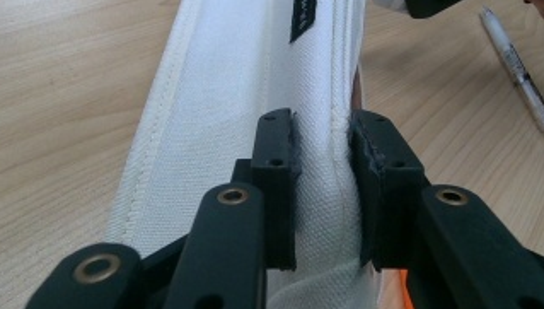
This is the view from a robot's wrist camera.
<question>farther from camera: point (403, 91) than point (92, 128)? (yes/no)</question>
<answer>Yes.</answer>
<question>How far is point (11, 58) from me, looking through this camera?</question>
<answer>0.193 meters.</answer>
<question>Estimate how far from the lens point (454, 21) is.</question>
<answer>0.310 meters.</answer>
<question>Estimate how far from the lens point (60, 69) is.</question>
<answer>0.196 meters.</answer>
<question>Which of point (69, 74) or point (352, 301) is the shorter distance from the camera?</question>
<answer>Point (352, 301).</answer>
